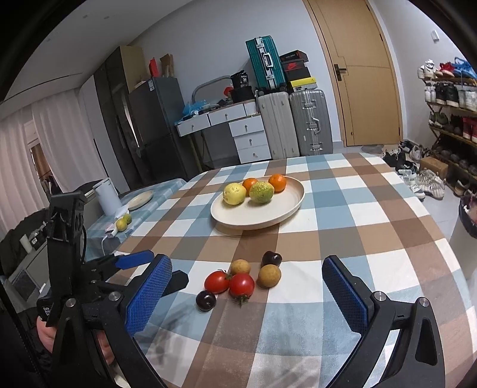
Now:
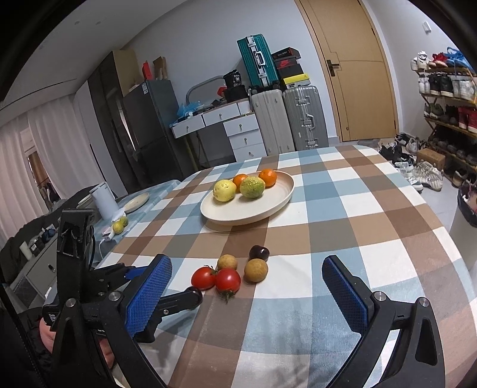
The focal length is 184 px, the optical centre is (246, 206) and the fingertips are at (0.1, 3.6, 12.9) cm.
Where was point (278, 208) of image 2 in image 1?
[289, 215]
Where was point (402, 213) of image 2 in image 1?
[406, 223]
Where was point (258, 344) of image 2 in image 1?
[272, 346]
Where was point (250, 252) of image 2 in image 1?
[263, 258]
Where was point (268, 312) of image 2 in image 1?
[281, 316]
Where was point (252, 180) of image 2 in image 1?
[261, 185]
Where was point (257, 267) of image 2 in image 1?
[271, 272]
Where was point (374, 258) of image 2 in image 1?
[380, 266]
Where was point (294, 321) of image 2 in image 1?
[305, 325]
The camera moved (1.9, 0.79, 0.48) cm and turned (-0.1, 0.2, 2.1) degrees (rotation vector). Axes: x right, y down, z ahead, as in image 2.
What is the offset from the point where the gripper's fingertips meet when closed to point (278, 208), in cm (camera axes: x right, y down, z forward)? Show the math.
Same point in image 1: (289, 215)
Lens distortion: small
With the camera's turn undone = (289, 215) rotated by (0.1, -0.2, -2.1) degrees = (289, 213)
Disparity in x = 289 − 278 = 11 px
Pixels from centre = 289 − 246 = 43 px
Depth = (focal length × move right − pixels from centre × move ahead) ÷ disparity = (184 × 1.9 − 43 × 0.48) ÷ 11 = (349.6 − 20.64) ÷ 11 = 328.96 ÷ 11 = 29.9 cm
Right of the camera = (x − centre x) × depth ÷ focal length = (278 − 246) × 29.9 ÷ 184 = 5.2 cm
Down from the camera = (y − centre y) × depth ÷ focal length = (208 − 206) × 29.9 ÷ 184 = 0.3 cm
Offset = (right, down, depth) − fingertips = (5.2, 0.3, 29.9) − (0.1, 3.6, 12.9) = (5.1, -3.3, 17.0) cm
Between the fingers? no
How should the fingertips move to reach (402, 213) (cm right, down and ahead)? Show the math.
Same point in image 1: (406, 223)
Lens distortion: too large to triangulate
Depth ≈ 21.2 cm
Right of the camera ≈ 24.5 cm
Down from the camera ≈ 1.1 cm
Offset = (right, down, depth) − fingertips = (24.5, 1.1, 21.2) − (0.1, 3.6, 12.9) = (24.4, -2.5, 8.3) cm
Between the fingers? no
